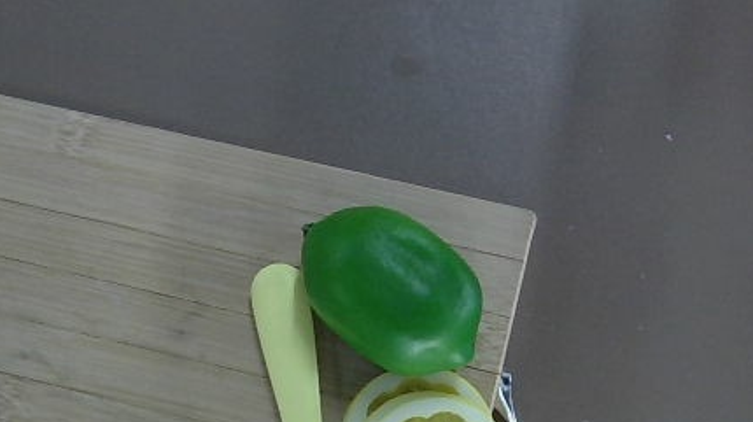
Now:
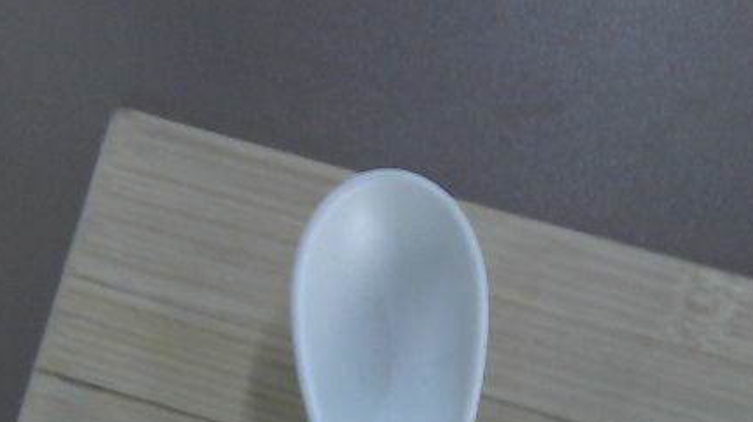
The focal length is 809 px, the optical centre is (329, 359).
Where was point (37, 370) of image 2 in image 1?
out of view
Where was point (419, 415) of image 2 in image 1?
out of view
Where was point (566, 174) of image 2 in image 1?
[17, 66]
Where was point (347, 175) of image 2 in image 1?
out of view
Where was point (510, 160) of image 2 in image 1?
out of view
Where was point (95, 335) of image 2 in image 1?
out of view
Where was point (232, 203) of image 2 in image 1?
out of view
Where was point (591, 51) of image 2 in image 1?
out of view
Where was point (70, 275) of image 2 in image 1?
out of view
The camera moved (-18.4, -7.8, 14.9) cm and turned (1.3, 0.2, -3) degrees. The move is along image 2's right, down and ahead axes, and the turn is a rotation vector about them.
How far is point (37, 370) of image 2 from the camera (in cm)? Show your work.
Same point in image 1: out of view, so can't triangulate
Estimated depth ≈ 18.4 cm
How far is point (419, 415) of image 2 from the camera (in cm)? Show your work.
Same point in image 1: out of view, so can't triangulate
Estimated depth ≈ 16.5 cm
